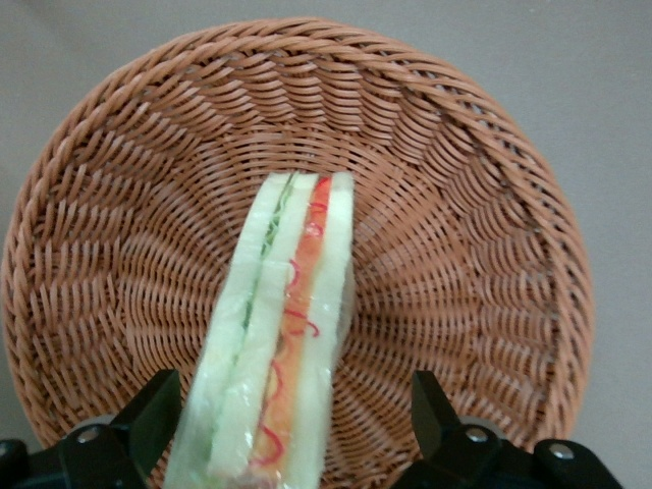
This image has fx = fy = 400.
### From the camera, how far is the sandwich? In inches, please. Leave out the unit.
6.1

### Depth reading at the reddish-brown wicker basket at (457, 204)? In inches, please. Leave out the unit.
8.4

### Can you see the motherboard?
No.

